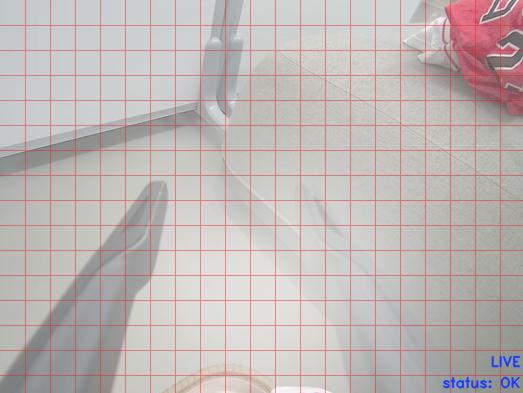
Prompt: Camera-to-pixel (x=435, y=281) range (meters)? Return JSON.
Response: {"estimate_m": 0.394}

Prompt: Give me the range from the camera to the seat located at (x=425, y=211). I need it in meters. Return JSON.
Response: {"estimate_m": 0.384}

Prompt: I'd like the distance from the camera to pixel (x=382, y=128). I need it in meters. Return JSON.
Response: {"estimate_m": 0.406}

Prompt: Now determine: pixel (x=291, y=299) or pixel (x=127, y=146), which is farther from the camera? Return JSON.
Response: {"estimate": "pixel (x=127, y=146)"}

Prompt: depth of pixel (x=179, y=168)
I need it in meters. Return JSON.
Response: {"estimate_m": 0.749}

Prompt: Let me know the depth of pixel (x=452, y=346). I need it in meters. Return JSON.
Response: {"estimate_m": 0.403}

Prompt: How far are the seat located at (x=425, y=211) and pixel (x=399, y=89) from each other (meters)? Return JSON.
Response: {"estimate_m": 0.161}

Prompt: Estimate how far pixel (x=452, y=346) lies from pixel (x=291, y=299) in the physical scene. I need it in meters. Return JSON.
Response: {"estimate_m": 0.252}

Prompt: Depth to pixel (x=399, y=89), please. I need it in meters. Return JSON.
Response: {"estimate_m": 0.429}

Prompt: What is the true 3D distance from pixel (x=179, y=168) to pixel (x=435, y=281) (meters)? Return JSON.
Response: {"estimate_m": 0.558}

